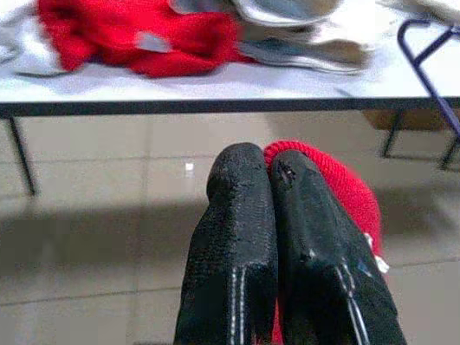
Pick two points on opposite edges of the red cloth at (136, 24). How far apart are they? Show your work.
Actual size ~ 18.2 cm
Opposite edges: (45, 27), (233, 21)
Apparent size = sqrt((233 - 45)**2 + (27 - 21)**2) = 188 px
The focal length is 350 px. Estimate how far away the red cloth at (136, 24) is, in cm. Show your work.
Depth = focal length * actual size / apparent size = 350 * 18.2 / 188 = 33.9 cm
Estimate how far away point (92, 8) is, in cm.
34.0
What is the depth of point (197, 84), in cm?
34.6
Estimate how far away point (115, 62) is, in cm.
35.4
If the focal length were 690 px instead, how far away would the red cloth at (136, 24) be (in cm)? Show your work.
Depth = focal length * actual size / apparent size = 690 * 18.2 / 188 = 66.8 cm
